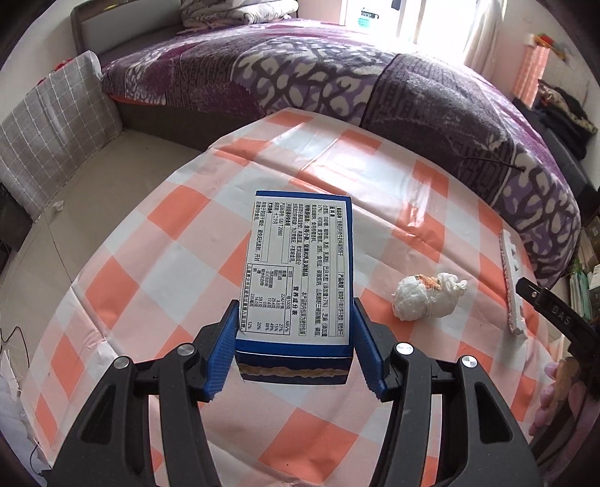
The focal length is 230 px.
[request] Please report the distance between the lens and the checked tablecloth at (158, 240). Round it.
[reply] 20 cm
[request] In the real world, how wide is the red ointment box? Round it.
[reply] Red ointment box not found
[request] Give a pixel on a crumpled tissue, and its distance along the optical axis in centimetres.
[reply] (428, 298), 15 cm
